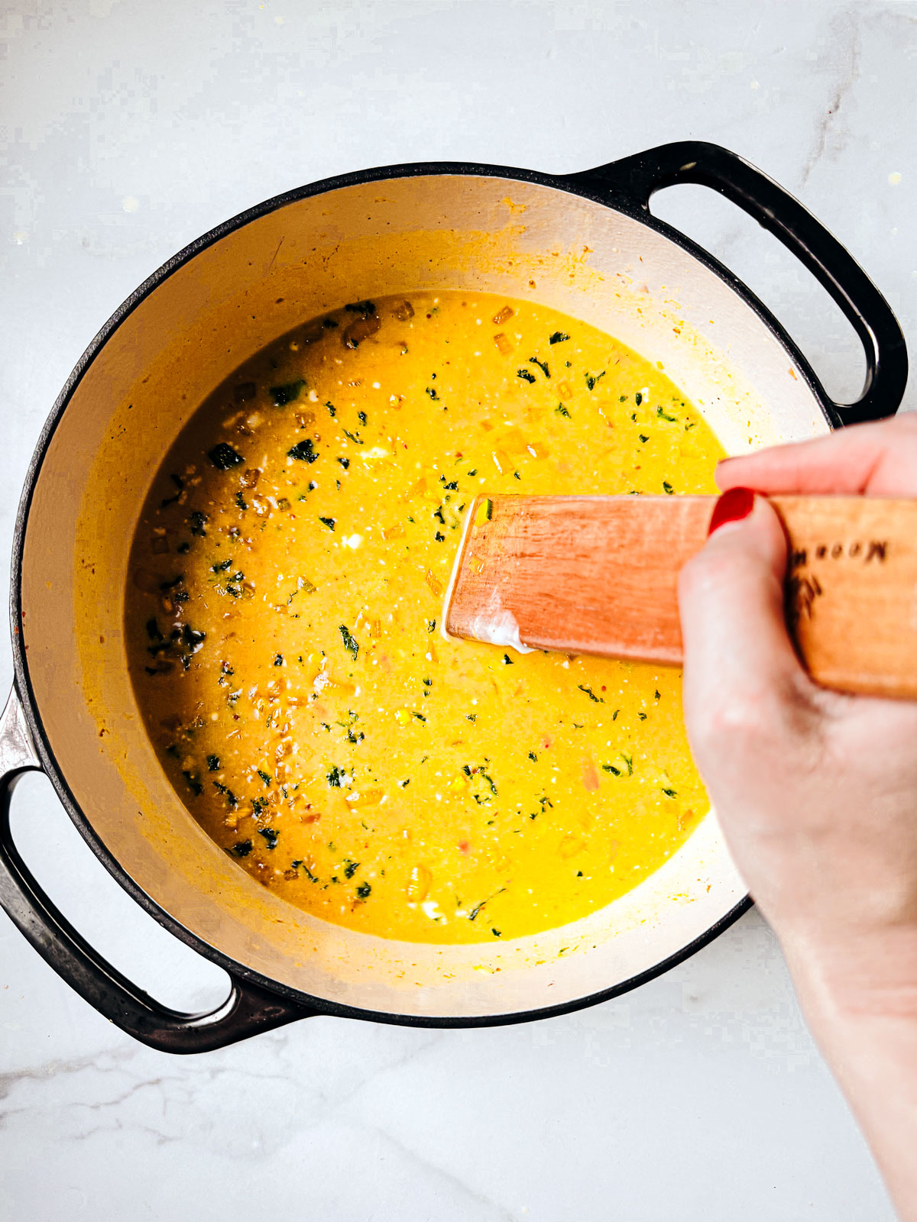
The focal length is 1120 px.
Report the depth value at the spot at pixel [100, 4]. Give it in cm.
41.6 centimetres
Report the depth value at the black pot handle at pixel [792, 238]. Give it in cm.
34.6 centimetres
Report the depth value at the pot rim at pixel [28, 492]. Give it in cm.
35.1 centimetres
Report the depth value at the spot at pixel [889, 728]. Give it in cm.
25.3 centimetres
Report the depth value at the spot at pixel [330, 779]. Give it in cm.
40.1 centimetres
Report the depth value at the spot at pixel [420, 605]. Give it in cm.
39.9 centimetres
